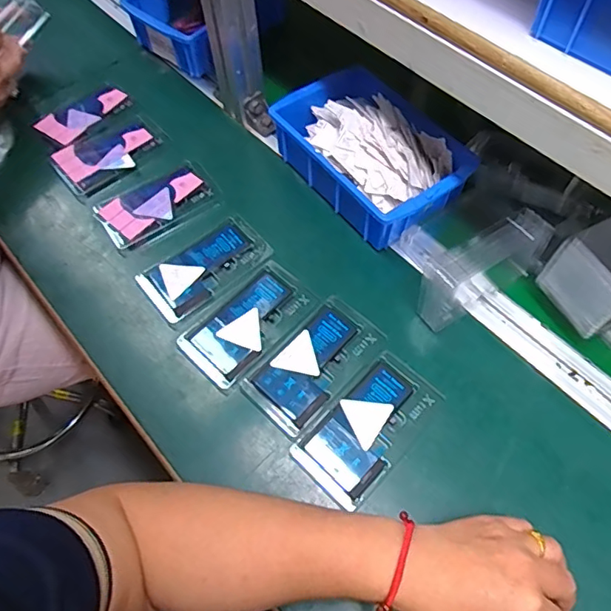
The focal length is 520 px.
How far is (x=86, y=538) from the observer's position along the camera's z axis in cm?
32.9

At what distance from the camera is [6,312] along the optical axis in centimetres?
70.4

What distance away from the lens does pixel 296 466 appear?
446 millimetres

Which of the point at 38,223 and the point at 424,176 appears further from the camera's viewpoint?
the point at 38,223

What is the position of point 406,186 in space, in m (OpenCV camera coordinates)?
(0.102, -0.121, 0.517)

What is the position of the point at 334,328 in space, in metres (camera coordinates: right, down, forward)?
(0.028, 0.021, 0.499)

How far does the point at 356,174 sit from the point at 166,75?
1.106 ft

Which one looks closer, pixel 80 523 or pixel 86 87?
pixel 80 523

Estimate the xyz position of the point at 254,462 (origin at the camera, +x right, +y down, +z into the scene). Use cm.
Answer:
(-4.2, 13.1, 44.7)

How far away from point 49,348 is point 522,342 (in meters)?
0.599

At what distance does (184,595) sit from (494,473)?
25.5 centimetres

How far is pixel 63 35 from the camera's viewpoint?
689mm

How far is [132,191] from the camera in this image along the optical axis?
584mm

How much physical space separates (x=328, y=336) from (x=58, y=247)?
12.07 inches

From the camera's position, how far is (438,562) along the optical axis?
344mm

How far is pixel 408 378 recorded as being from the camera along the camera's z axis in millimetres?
472

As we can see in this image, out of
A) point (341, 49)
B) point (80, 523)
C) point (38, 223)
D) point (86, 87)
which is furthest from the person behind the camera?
point (341, 49)

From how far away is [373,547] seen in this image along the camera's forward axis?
0.351m

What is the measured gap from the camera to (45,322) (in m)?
0.727

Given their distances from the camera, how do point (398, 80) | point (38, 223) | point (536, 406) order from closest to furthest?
point (536, 406)
point (38, 223)
point (398, 80)

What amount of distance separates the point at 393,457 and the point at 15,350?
0.524m

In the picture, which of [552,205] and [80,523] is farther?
[552,205]

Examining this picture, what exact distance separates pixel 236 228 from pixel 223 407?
193 mm
